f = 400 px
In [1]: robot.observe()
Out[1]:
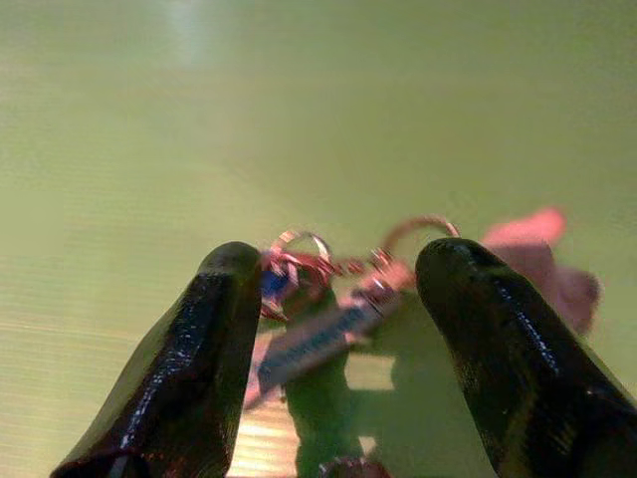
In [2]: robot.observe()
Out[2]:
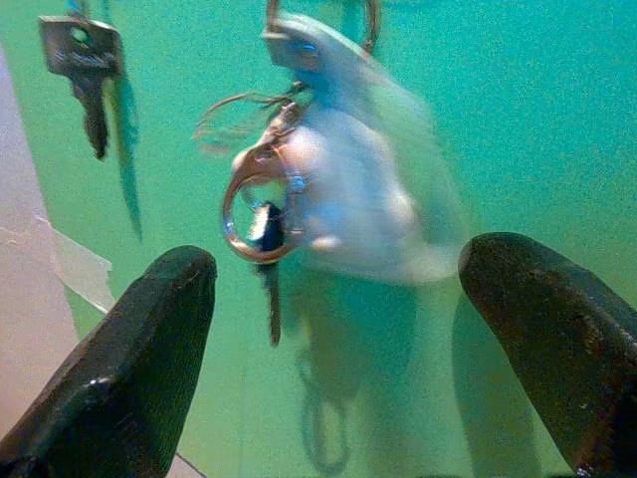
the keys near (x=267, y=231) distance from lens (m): 0.101
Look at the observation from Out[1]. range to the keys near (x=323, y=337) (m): 0.112
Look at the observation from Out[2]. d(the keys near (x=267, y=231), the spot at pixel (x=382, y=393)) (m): 0.079
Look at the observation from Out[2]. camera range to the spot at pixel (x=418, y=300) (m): 0.120
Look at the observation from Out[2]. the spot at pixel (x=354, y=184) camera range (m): 0.097
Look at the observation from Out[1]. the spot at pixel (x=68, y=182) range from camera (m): 0.162
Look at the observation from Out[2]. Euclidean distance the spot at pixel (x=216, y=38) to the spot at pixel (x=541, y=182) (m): 0.107
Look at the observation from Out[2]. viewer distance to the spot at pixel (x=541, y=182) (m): 0.096
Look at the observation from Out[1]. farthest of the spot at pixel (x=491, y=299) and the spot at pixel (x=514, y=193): spot at pixel (x=514, y=193)
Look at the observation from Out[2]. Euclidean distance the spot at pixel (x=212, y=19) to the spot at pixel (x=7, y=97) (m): 0.170
